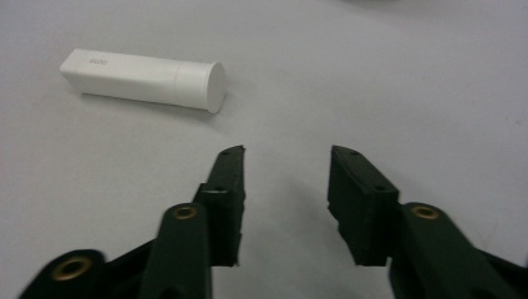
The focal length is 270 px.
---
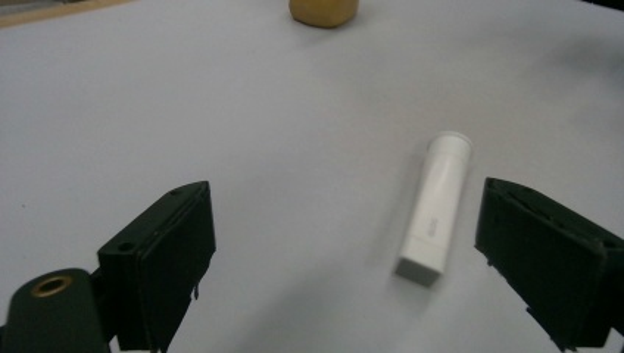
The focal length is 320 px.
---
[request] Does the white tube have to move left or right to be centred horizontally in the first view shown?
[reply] right
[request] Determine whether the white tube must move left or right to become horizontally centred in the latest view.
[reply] left
